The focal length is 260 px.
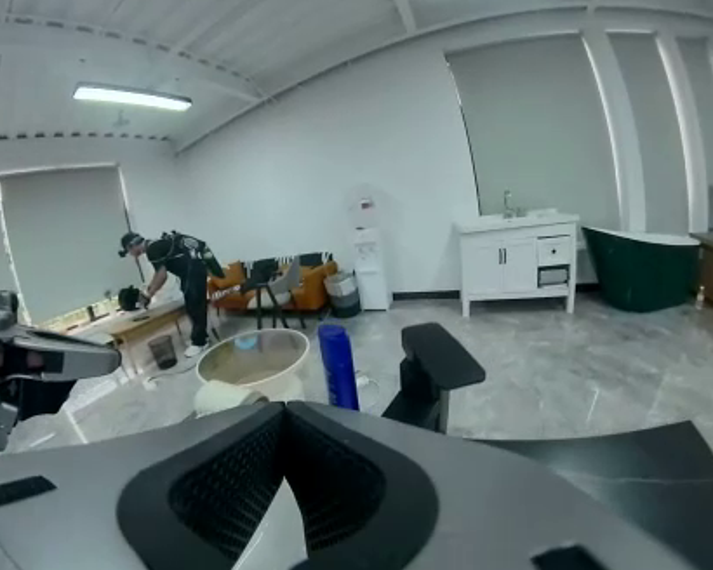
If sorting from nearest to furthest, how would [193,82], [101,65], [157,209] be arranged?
[101,65] < [193,82] < [157,209]

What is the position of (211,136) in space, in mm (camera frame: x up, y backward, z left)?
(2152, -3022, 1974)

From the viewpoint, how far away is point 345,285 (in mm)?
2574

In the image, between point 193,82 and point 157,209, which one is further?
point 157,209

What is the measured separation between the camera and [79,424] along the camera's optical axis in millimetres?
1091

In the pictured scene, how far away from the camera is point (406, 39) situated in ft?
6.91

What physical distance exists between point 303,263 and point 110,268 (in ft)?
8.75

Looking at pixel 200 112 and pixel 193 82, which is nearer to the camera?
pixel 193 82

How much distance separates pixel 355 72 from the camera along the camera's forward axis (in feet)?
7.67

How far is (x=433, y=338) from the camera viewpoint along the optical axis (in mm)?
240

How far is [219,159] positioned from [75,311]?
9.435 feet

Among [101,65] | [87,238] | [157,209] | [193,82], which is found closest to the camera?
[101,65]

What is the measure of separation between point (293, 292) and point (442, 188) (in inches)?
70.70

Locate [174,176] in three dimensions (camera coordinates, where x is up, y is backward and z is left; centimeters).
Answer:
(172.5, -324.6, 275.8)

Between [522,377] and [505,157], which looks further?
[505,157]

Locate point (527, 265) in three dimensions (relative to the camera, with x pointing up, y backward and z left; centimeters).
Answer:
(14.9, -206.9, -140.4)

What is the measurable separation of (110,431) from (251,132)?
345.2cm

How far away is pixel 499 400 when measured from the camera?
1.34 metres

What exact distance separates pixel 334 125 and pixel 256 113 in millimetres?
1101

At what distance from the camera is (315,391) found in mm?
1594

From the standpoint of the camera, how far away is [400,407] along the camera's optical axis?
0.24 m

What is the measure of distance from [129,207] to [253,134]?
204.2cm

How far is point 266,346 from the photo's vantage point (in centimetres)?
149.4
